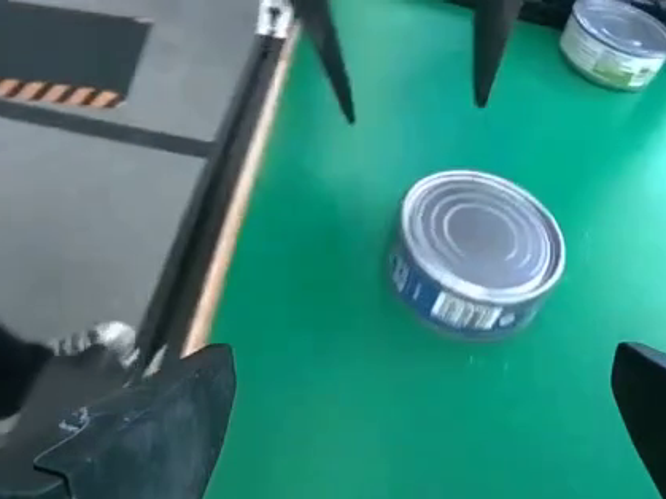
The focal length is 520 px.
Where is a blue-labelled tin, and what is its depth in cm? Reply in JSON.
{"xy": [479, 251], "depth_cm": 23.7}
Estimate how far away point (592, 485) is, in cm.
22.3
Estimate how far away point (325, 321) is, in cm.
24.5
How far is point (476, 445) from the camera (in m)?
0.22
